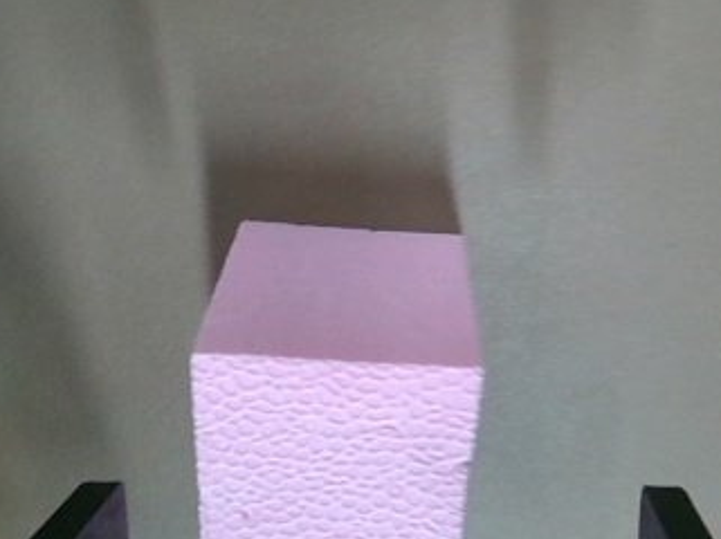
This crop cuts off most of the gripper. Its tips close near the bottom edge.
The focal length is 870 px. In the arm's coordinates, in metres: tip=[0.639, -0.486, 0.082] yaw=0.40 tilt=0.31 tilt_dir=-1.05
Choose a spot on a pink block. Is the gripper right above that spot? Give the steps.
Pink block: pixel (338, 349)
Spot straight below the gripper: (385, 447)
Error right in the picture ≈ -0.009 m
Error up in the picture ≈ 0.023 m
Picture right, in the arm's axes = (cos(yaw), sin(yaw)) = (cos(0.40), sin(0.40)) = (0.921, 0.389)
Picture up, in the arm's axes = (-sin(yaw), cos(yaw)) = (-0.389, 0.921)
Move = error right × picture right + error up × picture up = -0.009 × (0.921, 0.389) + 0.023 × (-0.389, 0.921) = (-0.017, 0.018) m
New position = tip + move = (0.639, -0.486) + (-0.017, 0.018) = (0.622, -0.468) m
Distance to move = √((-0.017)² + 0.018²) = 0.025 m
Lined up (within 0.02 m)? 0.025 ≥ 0.02, so no
